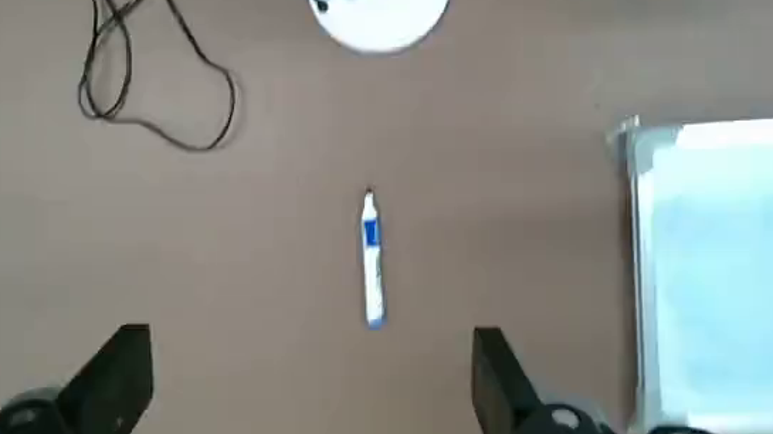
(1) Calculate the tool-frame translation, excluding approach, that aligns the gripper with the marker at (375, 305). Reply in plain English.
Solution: Shift 1.3 in right and 5.6 in down.
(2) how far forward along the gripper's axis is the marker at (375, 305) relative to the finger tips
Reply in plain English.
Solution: Approx. 14.5 in.
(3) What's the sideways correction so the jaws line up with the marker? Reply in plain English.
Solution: From here, 1.3 in right.
